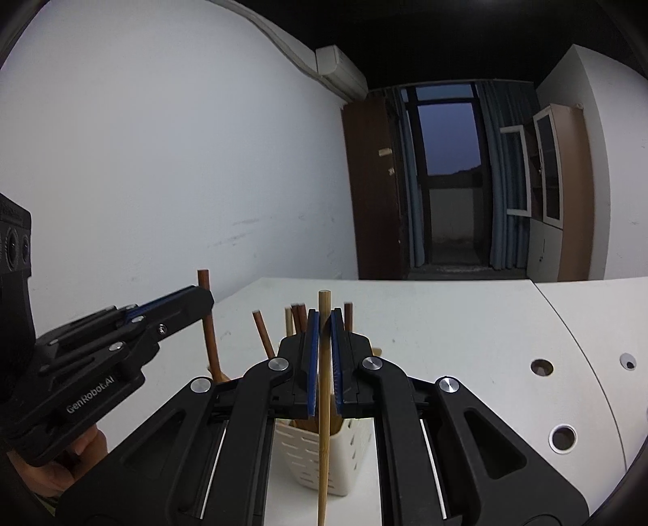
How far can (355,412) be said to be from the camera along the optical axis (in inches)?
2.57

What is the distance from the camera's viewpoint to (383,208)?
2.21m

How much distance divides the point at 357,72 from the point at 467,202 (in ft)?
6.66

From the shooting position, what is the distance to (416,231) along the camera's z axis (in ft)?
9.70

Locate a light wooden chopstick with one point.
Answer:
(323,453)

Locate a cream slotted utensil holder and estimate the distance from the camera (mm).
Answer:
(302, 457), 180 mm

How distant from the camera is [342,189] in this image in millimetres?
2144

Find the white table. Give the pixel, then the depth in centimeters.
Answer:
[466, 324], 53.1 centimeters

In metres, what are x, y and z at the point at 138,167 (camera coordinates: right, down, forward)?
(-0.636, -0.305, 0.641)

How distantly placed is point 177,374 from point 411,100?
352.9cm

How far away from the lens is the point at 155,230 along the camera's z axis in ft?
2.38

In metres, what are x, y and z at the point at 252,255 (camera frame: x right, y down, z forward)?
(-0.344, -0.006, 1.181)

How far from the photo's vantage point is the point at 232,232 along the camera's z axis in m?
1.06

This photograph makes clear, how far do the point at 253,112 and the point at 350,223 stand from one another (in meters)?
1.40

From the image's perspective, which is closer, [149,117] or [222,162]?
[149,117]

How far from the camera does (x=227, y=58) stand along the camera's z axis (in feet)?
2.98

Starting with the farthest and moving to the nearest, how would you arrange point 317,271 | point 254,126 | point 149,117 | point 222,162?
point 317,271, point 254,126, point 222,162, point 149,117

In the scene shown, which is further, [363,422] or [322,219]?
[322,219]

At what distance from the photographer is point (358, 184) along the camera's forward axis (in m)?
2.26

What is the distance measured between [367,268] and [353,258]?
0.633 ft
